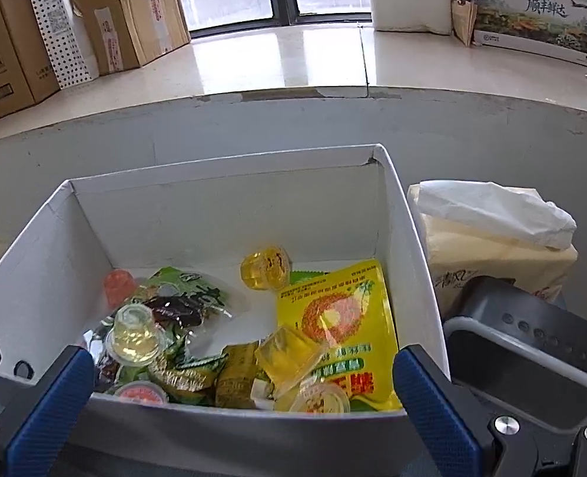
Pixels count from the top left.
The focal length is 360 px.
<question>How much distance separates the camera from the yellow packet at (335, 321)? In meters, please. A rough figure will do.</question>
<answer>0.25</answer>
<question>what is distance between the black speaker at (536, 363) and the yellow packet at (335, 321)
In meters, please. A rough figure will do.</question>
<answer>0.14</answer>
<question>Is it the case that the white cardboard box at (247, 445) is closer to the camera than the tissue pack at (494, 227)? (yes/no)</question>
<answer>yes</answer>
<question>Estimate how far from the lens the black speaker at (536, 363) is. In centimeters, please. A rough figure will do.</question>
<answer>17</answer>
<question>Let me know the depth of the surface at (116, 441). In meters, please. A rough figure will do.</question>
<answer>0.17</answer>
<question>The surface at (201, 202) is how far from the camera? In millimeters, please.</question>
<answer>300</answer>
